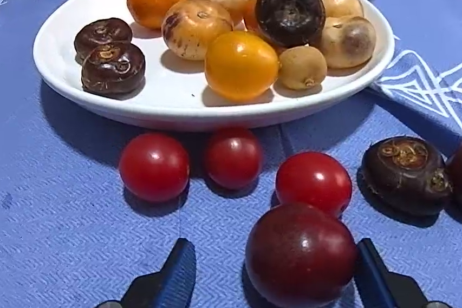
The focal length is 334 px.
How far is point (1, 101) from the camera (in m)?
0.182
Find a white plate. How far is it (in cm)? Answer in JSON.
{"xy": [169, 109], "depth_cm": 13.0}
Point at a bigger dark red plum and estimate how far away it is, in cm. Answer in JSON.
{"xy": [301, 256], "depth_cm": 9.9}
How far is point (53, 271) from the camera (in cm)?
11.6
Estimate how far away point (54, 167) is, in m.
0.151
